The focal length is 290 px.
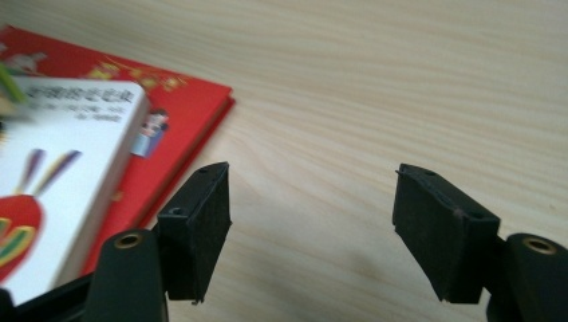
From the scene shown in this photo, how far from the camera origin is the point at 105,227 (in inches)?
4.46

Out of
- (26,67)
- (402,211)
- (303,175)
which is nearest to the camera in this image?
(402,211)

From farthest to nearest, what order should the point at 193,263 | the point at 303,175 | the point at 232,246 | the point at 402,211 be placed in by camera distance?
the point at 303,175 > the point at 232,246 > the point at 402,211 > the point at 193,263

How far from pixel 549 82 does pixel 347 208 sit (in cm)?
16.1

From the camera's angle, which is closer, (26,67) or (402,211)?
(402,211)

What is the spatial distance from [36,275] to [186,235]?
64 millimetres

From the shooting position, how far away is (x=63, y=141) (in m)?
0.122

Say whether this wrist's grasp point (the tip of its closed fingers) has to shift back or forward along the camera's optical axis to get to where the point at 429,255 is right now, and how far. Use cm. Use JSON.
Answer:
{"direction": "back", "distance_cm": 3.4}

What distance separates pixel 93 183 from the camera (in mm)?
111

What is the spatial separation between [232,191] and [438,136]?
0.368 feet

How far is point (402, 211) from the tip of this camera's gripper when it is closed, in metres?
0.036

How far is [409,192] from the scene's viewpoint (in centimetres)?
8.8

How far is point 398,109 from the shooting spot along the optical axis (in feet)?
0.547

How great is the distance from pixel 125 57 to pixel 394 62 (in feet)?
0.593

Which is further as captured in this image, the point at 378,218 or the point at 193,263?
the point at 378,218

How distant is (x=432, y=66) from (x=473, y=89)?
0.095ft

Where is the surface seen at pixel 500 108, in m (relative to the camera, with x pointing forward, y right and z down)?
(0.167, 0.126, -0.031)

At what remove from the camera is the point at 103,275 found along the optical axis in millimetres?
54

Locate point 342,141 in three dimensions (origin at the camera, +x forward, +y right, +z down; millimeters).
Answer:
(153, 31, -11)

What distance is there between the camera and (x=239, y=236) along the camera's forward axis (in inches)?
4.85

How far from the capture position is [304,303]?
0.108 meters

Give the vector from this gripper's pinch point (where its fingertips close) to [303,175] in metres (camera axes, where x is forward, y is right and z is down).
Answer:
(0.029, 0.001, -0.002)

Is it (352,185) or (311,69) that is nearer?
(352,185)

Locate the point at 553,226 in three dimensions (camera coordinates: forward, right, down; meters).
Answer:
(0.125, 0.118, 0.028)

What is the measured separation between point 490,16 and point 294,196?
221mm

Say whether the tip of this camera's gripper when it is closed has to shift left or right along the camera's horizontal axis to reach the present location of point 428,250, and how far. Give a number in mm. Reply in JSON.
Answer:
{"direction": "right", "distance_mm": 31}

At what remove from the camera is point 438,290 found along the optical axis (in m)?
0.074
